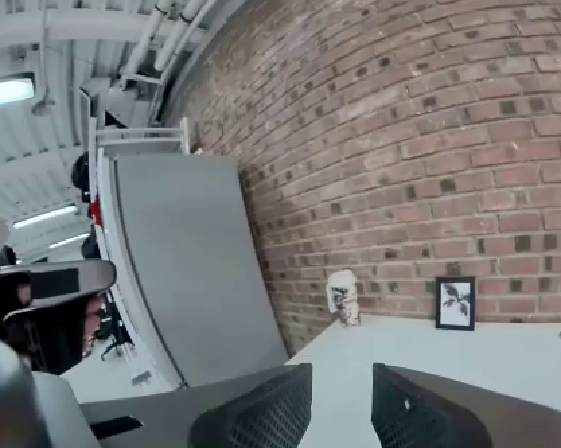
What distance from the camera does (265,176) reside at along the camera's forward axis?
2.994ft

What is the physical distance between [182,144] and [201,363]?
125.3cm

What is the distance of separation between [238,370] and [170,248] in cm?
55.3

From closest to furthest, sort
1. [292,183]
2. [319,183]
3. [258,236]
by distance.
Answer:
[319,183] < [292,183] < [258,236]

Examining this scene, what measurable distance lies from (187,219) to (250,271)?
13.03 inches

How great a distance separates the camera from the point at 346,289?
21.66 inches

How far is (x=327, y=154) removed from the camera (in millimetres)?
667

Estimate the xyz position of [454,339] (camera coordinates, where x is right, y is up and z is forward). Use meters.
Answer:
(0.419, -0.278, 0.323)

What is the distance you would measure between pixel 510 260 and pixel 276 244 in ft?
2.799

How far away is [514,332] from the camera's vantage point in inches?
8.99

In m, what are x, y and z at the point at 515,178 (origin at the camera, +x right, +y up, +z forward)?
(0.520, 0.145, 0.273)

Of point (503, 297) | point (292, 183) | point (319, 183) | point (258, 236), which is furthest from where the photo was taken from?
point (258, 236)

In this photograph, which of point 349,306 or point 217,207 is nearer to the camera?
point 349,306

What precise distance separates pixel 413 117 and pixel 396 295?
52.9cm

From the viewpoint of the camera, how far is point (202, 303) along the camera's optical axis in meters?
0.724

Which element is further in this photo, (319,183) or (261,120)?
(261,120)

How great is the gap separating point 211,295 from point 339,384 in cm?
57.0

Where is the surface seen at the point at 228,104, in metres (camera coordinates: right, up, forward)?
(-0.300, 0.638, 1.075)

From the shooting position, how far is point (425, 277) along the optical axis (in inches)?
18.12

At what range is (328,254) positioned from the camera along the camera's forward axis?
713 mm

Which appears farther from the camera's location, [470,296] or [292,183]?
[292,183]

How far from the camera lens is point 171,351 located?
1.979 ft

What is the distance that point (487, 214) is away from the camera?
0.331 m
